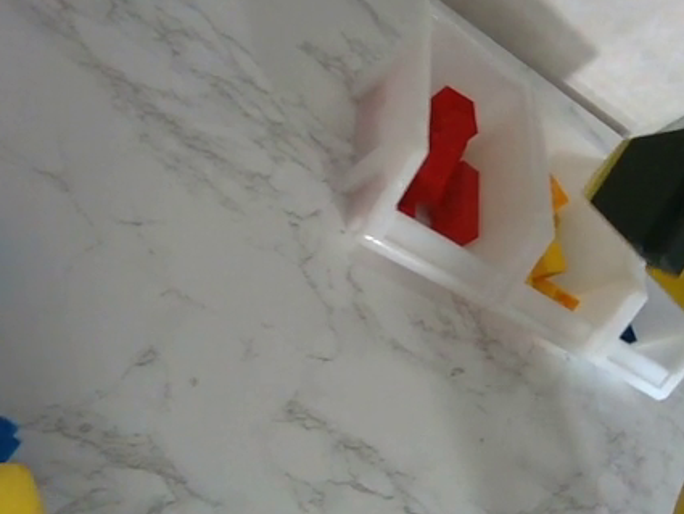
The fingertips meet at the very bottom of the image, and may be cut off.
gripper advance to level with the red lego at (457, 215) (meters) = 0.361
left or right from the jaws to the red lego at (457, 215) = right
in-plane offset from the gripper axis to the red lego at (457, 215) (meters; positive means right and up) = 0.070, -0.095
